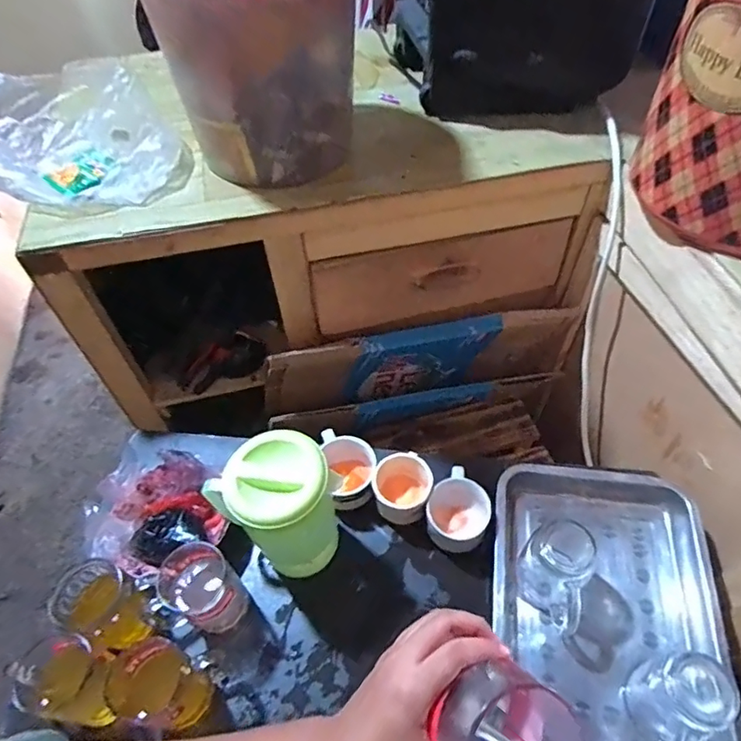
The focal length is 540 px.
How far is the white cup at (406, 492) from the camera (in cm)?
71.8
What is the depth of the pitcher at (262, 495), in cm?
62.5
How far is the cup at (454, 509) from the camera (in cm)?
71.2
